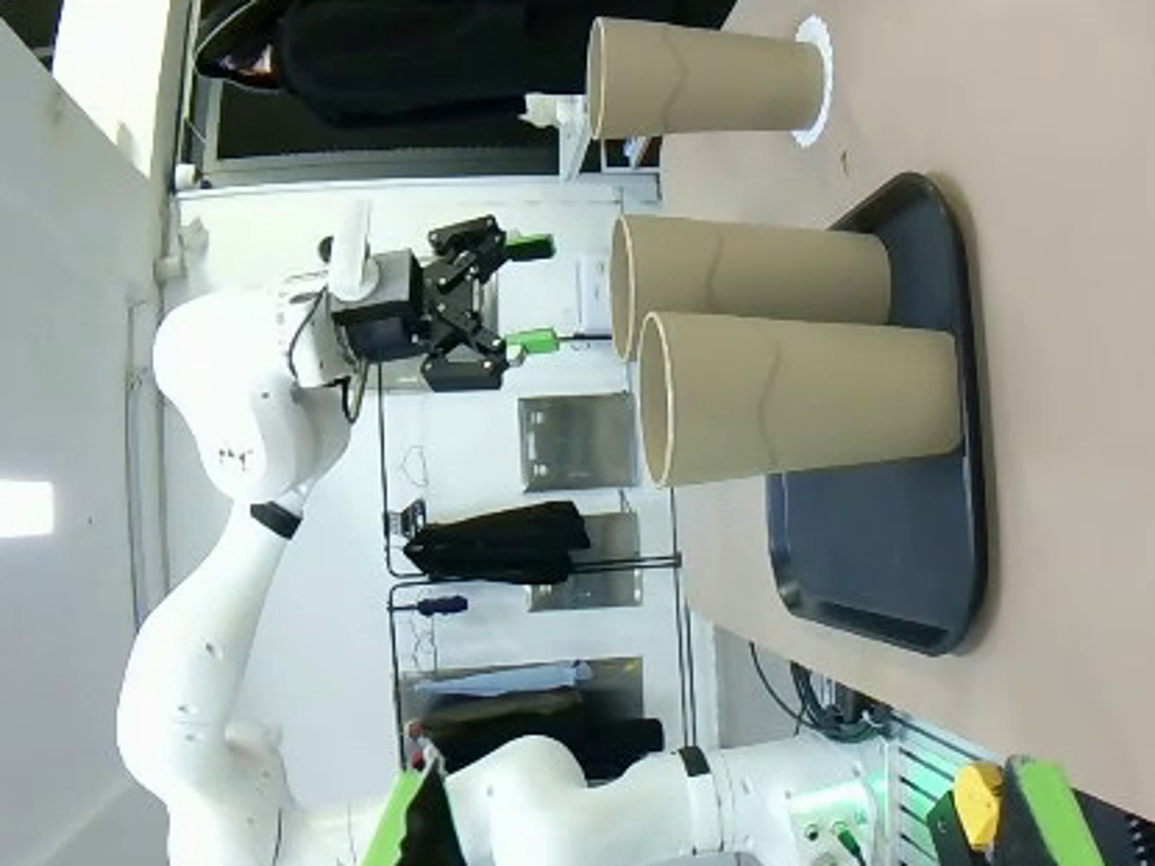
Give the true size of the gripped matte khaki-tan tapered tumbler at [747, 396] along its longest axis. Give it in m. About 0.165 metres.
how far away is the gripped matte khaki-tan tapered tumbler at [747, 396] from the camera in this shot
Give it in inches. About 18.0 inches.
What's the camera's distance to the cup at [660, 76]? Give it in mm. About 625 millimetres.
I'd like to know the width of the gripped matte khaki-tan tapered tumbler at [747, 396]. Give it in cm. About 7.0 centimetres.
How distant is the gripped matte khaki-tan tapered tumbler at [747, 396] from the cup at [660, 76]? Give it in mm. About 293 millimetres.
